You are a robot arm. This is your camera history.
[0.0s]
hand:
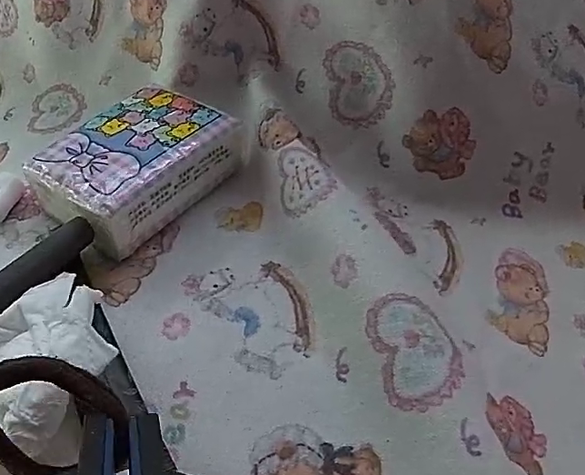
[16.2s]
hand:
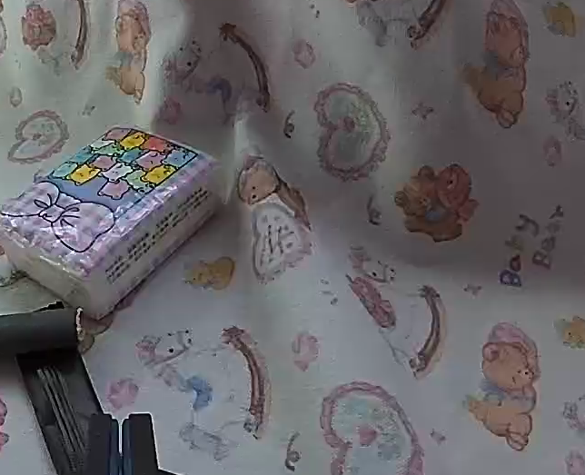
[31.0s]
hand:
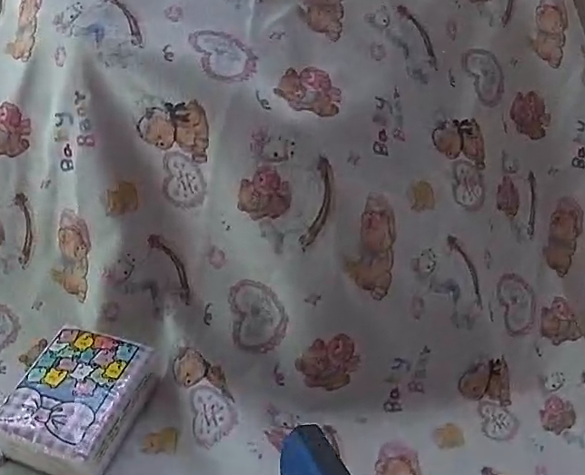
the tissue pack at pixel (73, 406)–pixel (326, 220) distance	13.9 centimetres.
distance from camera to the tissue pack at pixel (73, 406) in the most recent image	21.4 centimetres.
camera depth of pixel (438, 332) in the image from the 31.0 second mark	28.0 centimetres.
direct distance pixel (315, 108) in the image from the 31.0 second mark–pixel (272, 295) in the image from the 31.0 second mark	9.1 centimetres.
